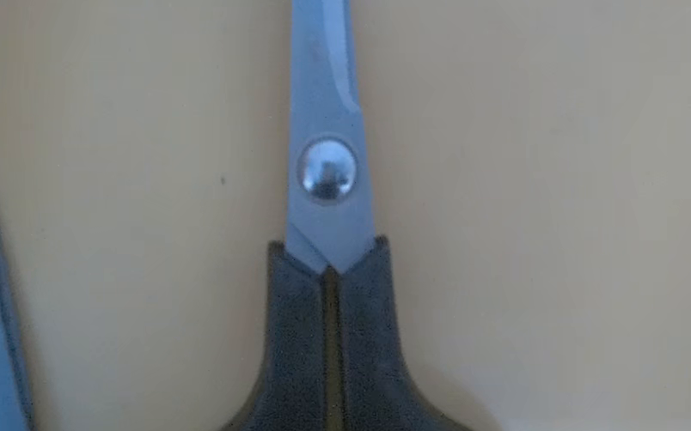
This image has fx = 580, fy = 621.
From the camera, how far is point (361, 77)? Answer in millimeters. 93 millimeters
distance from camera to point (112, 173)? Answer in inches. 3.6 inches
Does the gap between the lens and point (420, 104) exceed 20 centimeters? no
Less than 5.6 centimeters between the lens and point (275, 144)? no
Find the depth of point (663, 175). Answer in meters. 0.093 meters
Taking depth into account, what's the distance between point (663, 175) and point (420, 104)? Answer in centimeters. 4.1 centimeters
